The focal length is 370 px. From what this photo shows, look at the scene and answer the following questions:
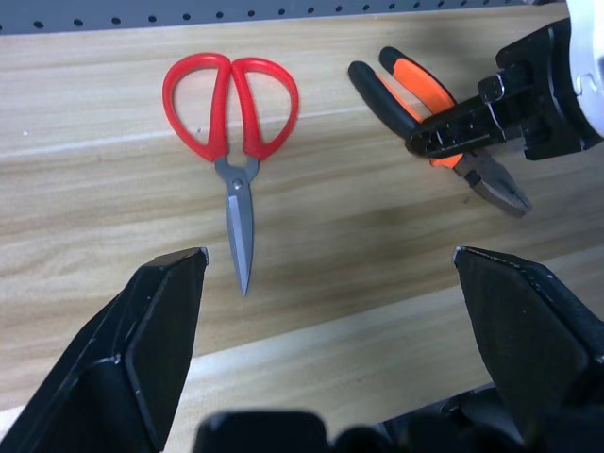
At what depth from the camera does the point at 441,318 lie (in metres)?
0.214

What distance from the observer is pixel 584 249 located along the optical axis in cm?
24.4

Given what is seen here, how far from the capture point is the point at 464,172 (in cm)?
24.9

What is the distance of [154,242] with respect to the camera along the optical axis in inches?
8.13

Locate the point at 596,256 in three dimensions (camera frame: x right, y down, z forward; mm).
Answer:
(195, 19, 243)

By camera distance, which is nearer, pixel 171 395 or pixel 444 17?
pixel 171 395

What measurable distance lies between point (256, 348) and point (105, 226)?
10.7cm

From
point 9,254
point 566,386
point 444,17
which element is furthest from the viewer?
point 444,17

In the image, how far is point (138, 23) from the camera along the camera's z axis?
26.1 centimetres

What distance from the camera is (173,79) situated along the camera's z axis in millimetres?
242

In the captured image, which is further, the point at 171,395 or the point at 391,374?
the point at 391,374

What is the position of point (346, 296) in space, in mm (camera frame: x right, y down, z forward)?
(25, 39, 210)

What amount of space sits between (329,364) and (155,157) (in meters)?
0.158

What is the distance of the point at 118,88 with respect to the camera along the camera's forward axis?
242mm

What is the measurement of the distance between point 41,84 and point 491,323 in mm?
283

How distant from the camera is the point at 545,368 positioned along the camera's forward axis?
0.067m

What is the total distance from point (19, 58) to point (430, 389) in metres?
0.326

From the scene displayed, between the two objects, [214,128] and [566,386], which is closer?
[566,386]

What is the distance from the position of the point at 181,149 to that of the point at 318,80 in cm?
11.0

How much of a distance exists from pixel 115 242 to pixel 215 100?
0.107 meters

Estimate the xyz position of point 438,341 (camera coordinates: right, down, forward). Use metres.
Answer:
(0.077, 0.064, 0.208)

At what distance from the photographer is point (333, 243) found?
0.722 feet

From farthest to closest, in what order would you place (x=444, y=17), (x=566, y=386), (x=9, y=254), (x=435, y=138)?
(x=444, y=17) > (x=435, y=138) > (x=9, y=254) > (x=566, y=386)
